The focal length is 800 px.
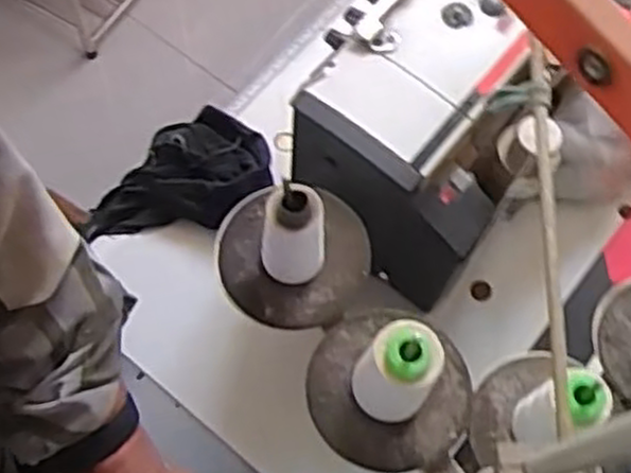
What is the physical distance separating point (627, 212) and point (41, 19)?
62.96 inches

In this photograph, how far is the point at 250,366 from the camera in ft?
2.887

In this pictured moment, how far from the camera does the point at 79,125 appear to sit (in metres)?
2.029

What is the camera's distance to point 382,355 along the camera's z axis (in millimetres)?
540

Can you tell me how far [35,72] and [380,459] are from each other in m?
1.698

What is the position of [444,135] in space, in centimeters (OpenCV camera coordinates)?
(11.3, -8.9, 70.1)

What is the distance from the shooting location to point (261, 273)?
2.183 feet

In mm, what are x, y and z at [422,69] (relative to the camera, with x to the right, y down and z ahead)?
(97, -151, 725)

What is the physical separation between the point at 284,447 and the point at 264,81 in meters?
0.450

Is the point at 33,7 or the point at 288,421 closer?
the point at 288,421

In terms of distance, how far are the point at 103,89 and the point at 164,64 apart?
17.0cm

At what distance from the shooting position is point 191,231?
3.025 ft

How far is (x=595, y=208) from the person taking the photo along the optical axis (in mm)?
940

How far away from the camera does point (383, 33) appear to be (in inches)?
28.71

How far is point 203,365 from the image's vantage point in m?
0.884

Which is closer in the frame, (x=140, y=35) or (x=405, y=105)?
(x=405, y=105)

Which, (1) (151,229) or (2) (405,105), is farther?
(1) (151,229)

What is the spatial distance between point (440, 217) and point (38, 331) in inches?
14.90

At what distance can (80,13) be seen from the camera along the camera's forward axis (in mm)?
2000

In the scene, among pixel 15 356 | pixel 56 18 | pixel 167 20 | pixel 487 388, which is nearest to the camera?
pixel 15 356

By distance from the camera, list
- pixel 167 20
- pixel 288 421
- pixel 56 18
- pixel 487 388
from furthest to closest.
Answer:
pixel 167 20 > pixel 56 18 > pixel 288 421 > pixel 487 388

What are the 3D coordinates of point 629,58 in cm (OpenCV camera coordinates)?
(8.0, -4.5, 20.6)

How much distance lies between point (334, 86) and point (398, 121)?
0.067 m
